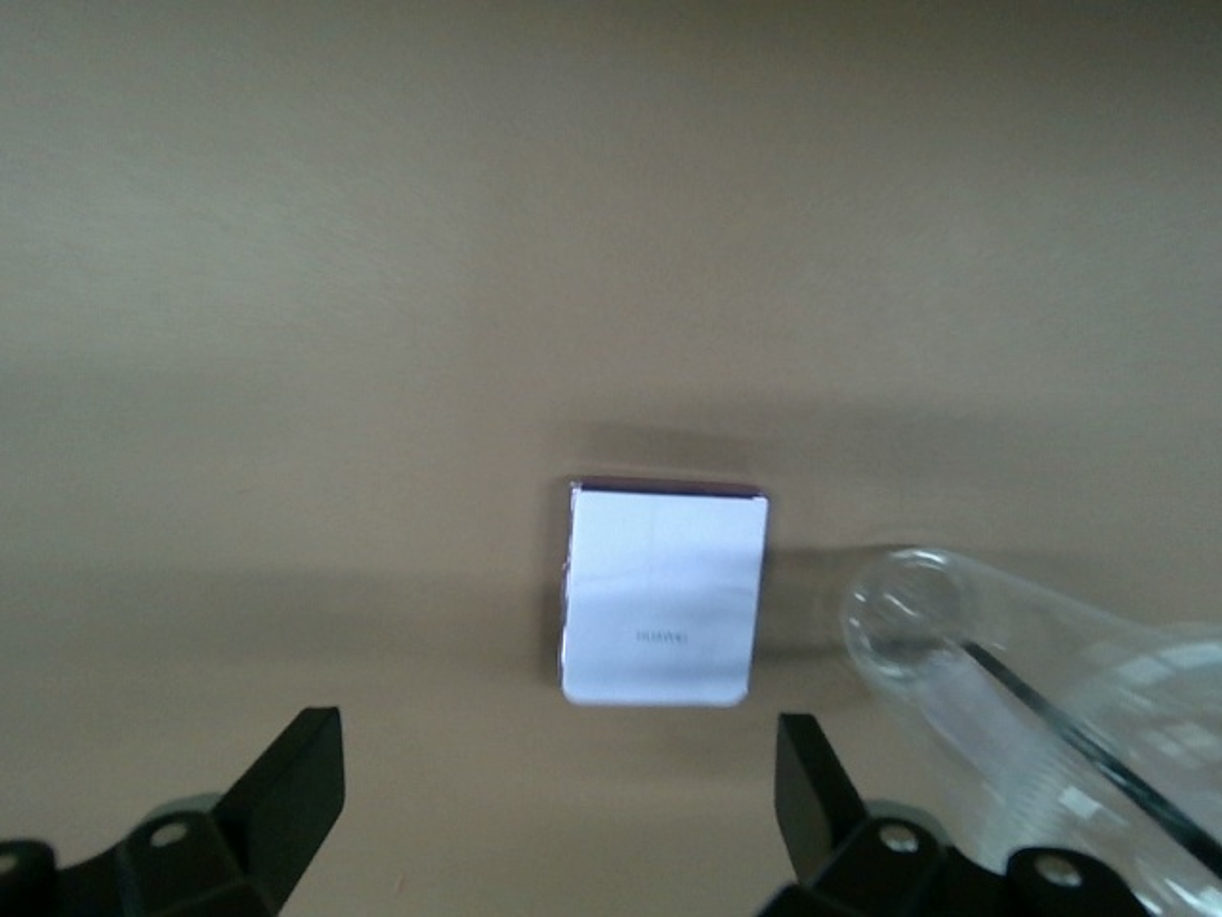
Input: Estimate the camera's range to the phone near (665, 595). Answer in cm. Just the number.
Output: 28.3
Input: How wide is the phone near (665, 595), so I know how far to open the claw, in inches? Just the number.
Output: 3.0
